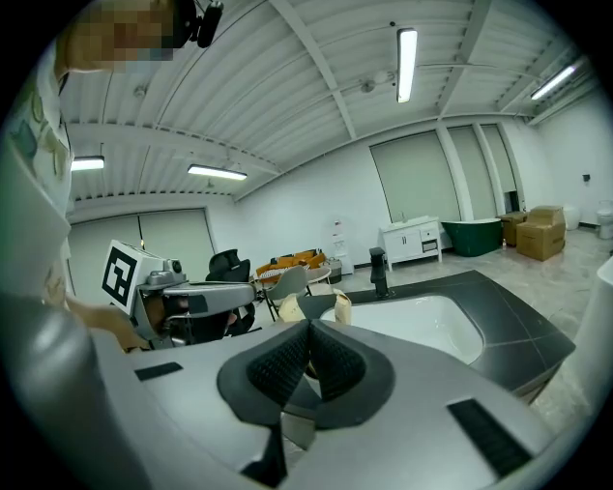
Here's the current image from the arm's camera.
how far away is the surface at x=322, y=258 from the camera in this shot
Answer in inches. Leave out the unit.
145.0
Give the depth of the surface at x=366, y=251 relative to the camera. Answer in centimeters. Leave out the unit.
325.0
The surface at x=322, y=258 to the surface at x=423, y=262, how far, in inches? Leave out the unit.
90.6
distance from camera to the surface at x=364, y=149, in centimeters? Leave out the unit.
287.4
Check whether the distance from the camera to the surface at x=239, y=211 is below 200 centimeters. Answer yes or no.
No.
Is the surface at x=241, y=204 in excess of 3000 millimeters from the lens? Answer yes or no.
Yes.
